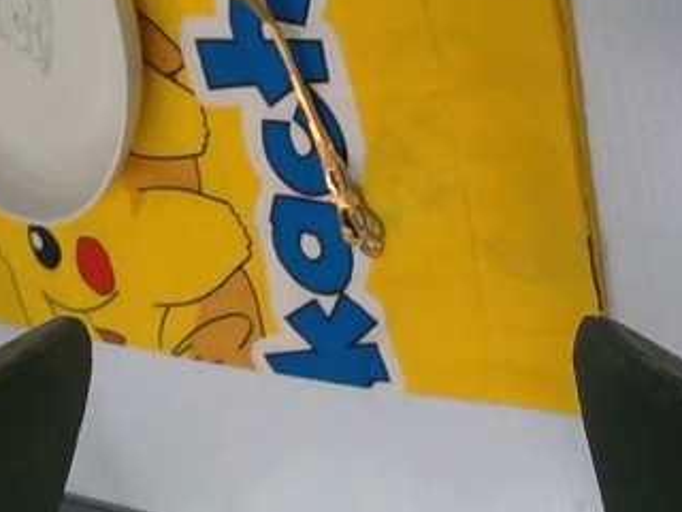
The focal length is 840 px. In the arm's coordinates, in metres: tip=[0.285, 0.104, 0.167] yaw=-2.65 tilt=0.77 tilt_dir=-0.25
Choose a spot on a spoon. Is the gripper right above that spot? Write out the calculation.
Spoon: at (288, 56)
Where the gripper would land: (615, 128)
Offset right in the picture ≈ -0.127 m
Offset up in the picture ≈ 0.008 m
Picture right, in the arm's axes = (cos(yaw), sin(yaw)) = (cos(-2.65), sin(-2.65)) = (-0.882, -0.472)
Picture up, in the arm's axes = (-sin(yaw), cos(yaw)) = (0.472, -0.882)
Move = offset right × picture right + offset up × picture up = -0.127 × (-0.882, -0.472) + 0.008 × (0.472, -0.882) = (0.116, 0.053) m
Goal = tip + move = (0.285, 0.104) + (0.116, 0.053) = (0.401, 0.157) m
Distance to move = √(0.116² + 0.053²) = 0.128 m
Lined up (within 0.02 m)? 0.128 ≥ 0.02, so no
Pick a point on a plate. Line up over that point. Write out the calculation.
Plate: at (1, 13)
Where the gripper would land: (615, 128)
Offset right in the picture ≈ -0.314 m
Offset up in the picture ≈ 0.006 m
Picture right, in the arm's axes = (cos(yaw), sin(yaw)) = (cos(-2.65), sin(-2.65)) = (-0.882, -0.472)
Picture up, in the arm's axes = (-sin(yaw), cos(yaw)) = (0.472, -0.882)
Move = offset right × picture right + offset up × picture up = -0.314 × (-0.882, -0.472) + 0.006 × (0.472, -0.882) = (0.280, 0.143) m
Goal = tip + move = (0.285, 0.104) + (0.280, 0.143) = (0.565, 0.247) m
Distance to move = √(0.280² + 0.143²) = 0.314 m
Lined up before the move (within 0.02 m)? 0.314 ≥ 0.02, so no
